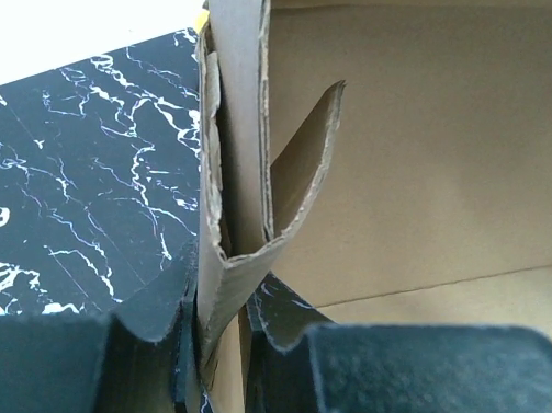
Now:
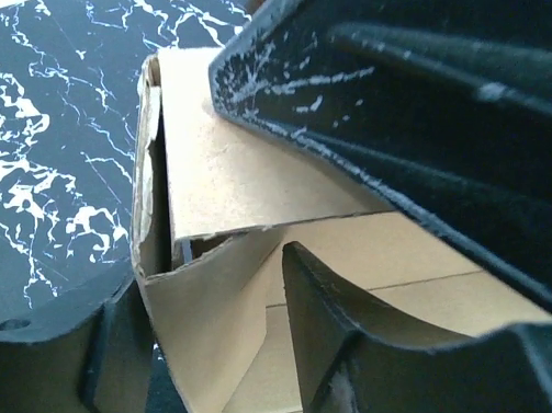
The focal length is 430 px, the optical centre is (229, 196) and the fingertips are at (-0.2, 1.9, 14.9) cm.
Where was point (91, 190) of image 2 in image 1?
[56, 285]
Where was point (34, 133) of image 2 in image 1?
out of view
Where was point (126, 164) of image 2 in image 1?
[91, 255]
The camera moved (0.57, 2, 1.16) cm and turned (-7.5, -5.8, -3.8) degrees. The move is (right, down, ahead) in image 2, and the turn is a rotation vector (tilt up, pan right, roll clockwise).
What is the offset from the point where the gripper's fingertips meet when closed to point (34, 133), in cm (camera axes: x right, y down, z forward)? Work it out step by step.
In image 1: out of view, so can't triangulate
Estimated depth ≈ 34.7 cm
Right of the camera ≈ -15.9 cm
Down from the camera ≈ -5.2 cm
Offset = (right, down, depth) − fingertips = (-15.9, -5.2, 34.7) − (-0.2, 1.9, 14.9) = (-15.7, -7.1, 19.8) cm
Between the fingers? no
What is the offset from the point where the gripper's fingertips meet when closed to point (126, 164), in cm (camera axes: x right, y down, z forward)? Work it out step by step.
In image 1: (91, 255)
Lens distortion: small
Without the rotation = (91, 255) rotated by (7.5, 5.8, 3.8) degrees = (137, 190)
Disparity in y = 190 − 164 = 26 px
Pixels from centre = 190 − 196 = -6 px
Depth = (focal length × move down − pixels from centre × move ahead) ÷ disparity = (430 × 2 − (-6) × 1.16) ÷ 26 = (860 − (-6.96)) ÷ 26 = 866.96 ÷ 26 = 33.3 cm
Right of the camera = (x − centre x) × depth ÷ focal length = (126 − 229) × 33.3 ÷ 430 = -8.0 cm
Down from the camera = (y − centre y) × depth ÷ focal length = (164 − 196) × 33.3 ÷ 430 = -2.5 cm
Offset = (right, down, depth) − fingertips = (-8.0, -2.5, 33.3) − (-0.2, 1.9, 14.9) = (-7.8, -4.4, 18.4) cm
Between the fingers? no
